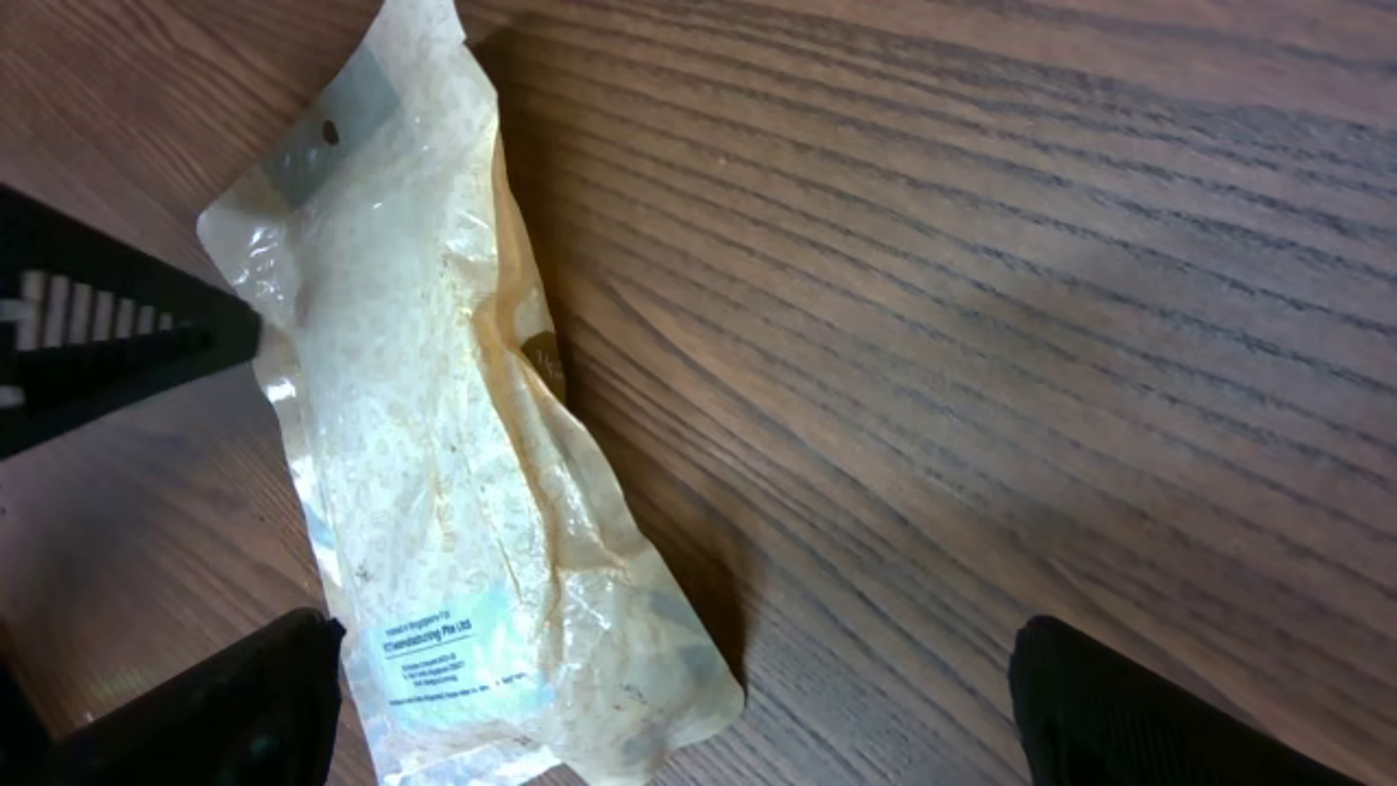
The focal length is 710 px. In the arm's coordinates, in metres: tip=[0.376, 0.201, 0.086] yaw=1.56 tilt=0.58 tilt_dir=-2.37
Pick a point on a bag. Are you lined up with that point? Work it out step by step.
Bag: pixel (531, 653)
Spot straight below the gripper: (846, 517)
Error right in the image: about -0.068 m
Error up in the image: about -0.033 m
Image right, in the arm's axes = (cos(yaw), sin(yaw)) = (cos(1.56), sin(1.56)) = (0.011, 1.000)
Image up, in the arm's axes = (-sin(yaw), cos(yaw)) = (-1.000, 0.011)
Move = error right * image right + error up * image up = -0.068 * (0.011, 1.000) + (-0.033) * (-1.000, 0.011) = (0.032, -0.068) m
Target = tip + move = (0.376, 0.201) + (0.032, -0.068) = (0.408, 0.133) m
Distance to move = sqrt(0.032^2 + (-0.068)^2) = 0.075 m
Lined up (within 0.02 m)? 0.075 >= 0.02, so no
